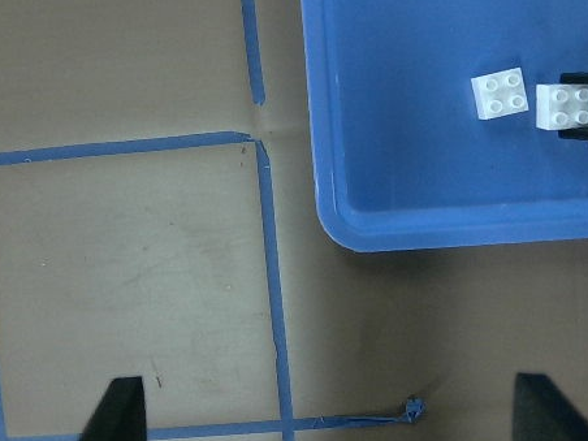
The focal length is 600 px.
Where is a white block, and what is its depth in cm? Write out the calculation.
Pixel: (500, 96)
Edges: (475, 99), (525, 88)
Size in pixels = √((525 - 475)² + (99 - 88)²) = 51 px
True size ≈ 3.6 cm
Depth = focal length × true size / size in pixels = 600 × 3.6 / 51 = 42.4 cm
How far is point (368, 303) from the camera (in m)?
0.482
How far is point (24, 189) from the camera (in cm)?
48.5
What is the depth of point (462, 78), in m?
0.462
